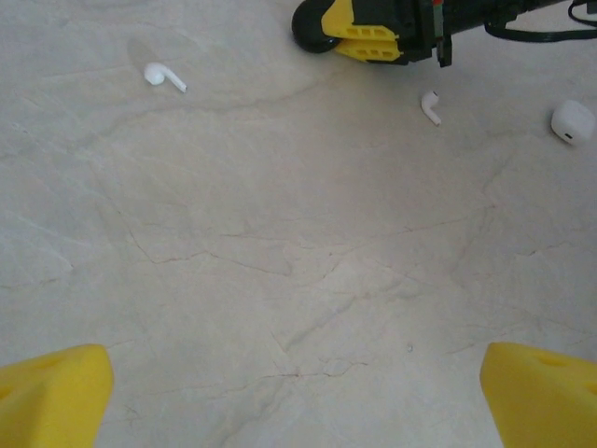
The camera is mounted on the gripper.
Input: Estimate depth: the loose earbuds at (163, 76).
a) 49 cm b) 28 cm c) 85 cm d) 146 cm
Output: b
Input: Tell me the distance between the loose earbuds at (163, 76) and pixel (367, 245).
a) 21 cm b) 6 cm c) 9 cm d) 13 cm
Output: a
Input: In this image, which is closer: pixel (334, 259) or pixel (404, 102)?
a) pixel (404, 102) b) pixel (334, 259)
Output: b
Input: What's the straight distance from pixel (334, 259) over to pixel (173, 168)?
a) 14 cm b) 6 cm c) 29 cm
Output: a
Input: Find the distance between pixel (433, 347) and the camera.
a) 43 cm b) 66 cm c) 27 cm
Output: c
